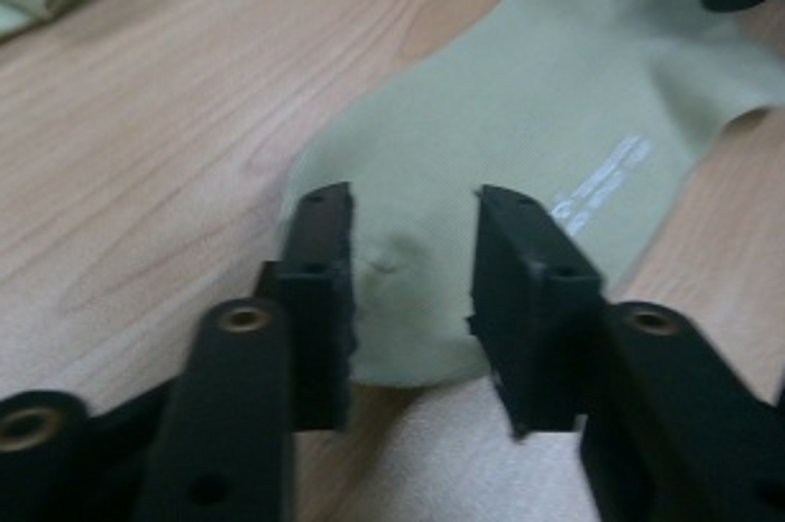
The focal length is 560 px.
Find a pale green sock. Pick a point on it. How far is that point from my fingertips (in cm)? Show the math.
Where the fingertips would meet: pixel (410, 252), depth ≈ 11.4 cm
Pale green sock: pixel (571, 106), depth ≈ 15.9 cm
Ahead = object depth - fingertip depth = 15.9 - 11.4 = 4.5 cm
Right of the fingertips ≈ 5.0 cm
Down from the fingertips ≈ -3.9 cm
Total distance = sqrt(ahead^2 + right^2 + down^2) = sqrt(4.5^2 + 5.0^2 + (-3.9)^2) = 7.8 cm
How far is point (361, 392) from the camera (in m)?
0.112
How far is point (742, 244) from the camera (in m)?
0.150
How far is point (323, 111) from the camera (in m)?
0.146
